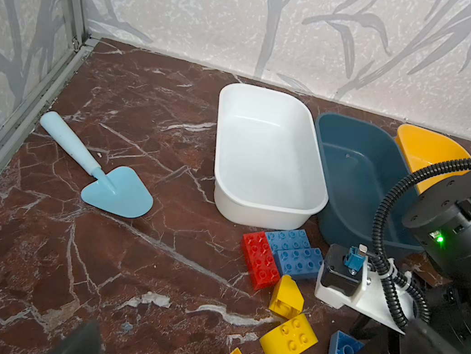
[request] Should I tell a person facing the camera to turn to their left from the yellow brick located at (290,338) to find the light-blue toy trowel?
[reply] no
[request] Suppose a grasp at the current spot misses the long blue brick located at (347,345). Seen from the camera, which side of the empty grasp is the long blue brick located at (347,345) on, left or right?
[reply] right
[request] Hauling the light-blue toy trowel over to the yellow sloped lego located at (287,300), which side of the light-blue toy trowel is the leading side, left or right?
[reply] right
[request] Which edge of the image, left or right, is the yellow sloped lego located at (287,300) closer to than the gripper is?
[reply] right
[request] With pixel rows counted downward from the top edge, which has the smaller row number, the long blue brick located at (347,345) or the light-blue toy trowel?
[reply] the light-blue toy trowel
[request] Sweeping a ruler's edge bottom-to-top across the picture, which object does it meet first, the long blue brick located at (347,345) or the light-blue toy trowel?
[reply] the long blue brick
